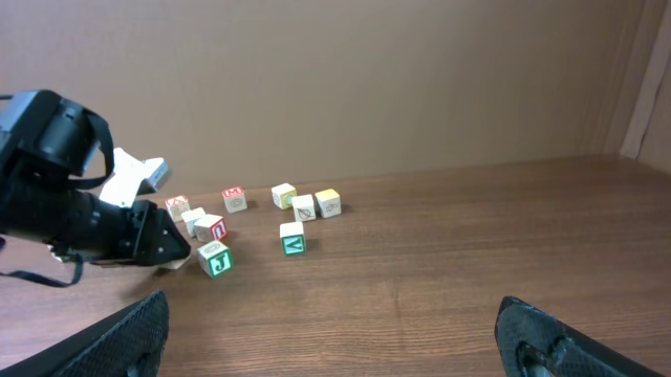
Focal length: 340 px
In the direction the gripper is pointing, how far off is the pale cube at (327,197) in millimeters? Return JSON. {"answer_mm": 390}
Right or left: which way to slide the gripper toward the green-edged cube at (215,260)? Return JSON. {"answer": "left"}
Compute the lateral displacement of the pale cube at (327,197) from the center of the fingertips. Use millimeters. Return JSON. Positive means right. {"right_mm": -10}
